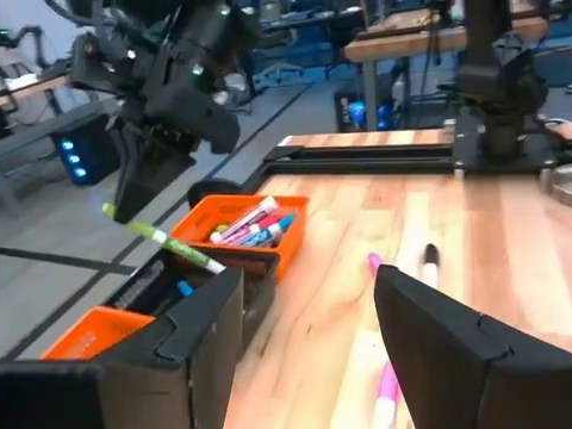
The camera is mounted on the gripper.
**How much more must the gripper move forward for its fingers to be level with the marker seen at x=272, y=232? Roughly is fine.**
Estimated 33 cm.

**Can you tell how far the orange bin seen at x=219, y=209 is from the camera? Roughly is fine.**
Somewhere near 54 cm.

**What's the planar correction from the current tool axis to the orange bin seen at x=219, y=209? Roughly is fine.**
It's 9 cm left and 12 cm down in the gripper's frame.

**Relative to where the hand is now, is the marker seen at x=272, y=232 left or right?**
Pretty sure it's left.

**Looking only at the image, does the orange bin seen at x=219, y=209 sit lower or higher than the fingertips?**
The orange bin seen at x=219, y=209 is higher in the image.

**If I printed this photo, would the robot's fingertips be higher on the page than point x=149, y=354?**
Yes.

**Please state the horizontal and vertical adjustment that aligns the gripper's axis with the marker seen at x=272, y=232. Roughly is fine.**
The in-plane displacement from the gripper axis to the marker seen at x=272, y=232 amounts to 2 cm left and 12 cm down.

